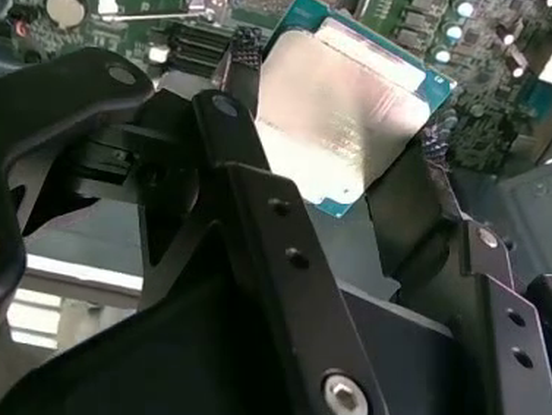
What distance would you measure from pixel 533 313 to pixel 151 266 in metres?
0.07

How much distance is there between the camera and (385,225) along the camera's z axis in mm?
147

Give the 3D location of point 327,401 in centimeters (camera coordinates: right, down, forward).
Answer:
(0.5, 2.0, 6.2)

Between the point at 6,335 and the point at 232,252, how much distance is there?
0.03 meters

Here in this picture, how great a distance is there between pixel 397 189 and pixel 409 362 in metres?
0.07

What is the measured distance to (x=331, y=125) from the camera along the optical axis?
146 mm

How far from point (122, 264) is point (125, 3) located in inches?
6.07

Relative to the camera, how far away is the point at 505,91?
33.3cm

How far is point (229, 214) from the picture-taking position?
0.09 meters

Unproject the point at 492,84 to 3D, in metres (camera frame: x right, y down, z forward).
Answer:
(0.126, -0.072, 0.331)

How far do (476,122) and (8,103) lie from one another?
313 mm

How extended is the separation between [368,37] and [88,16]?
0.740 ft

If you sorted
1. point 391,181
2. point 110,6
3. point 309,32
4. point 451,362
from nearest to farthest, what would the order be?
point 451,362
point 309,32
point 391,181
point 110,6

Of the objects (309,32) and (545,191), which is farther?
(545,191)

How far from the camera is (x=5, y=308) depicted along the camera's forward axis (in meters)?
0.06

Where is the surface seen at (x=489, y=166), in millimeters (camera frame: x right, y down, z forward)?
(137, -26, 369)

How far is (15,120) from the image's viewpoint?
3.17 inches

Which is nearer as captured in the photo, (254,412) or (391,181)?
(254,412)

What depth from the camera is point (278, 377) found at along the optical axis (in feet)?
0.21

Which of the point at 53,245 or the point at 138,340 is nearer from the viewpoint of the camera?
the point at 138,340

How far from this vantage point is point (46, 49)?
325 mm

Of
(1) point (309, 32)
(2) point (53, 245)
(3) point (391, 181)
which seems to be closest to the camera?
(1) point (309, 32)

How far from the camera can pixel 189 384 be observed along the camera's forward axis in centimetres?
6.5
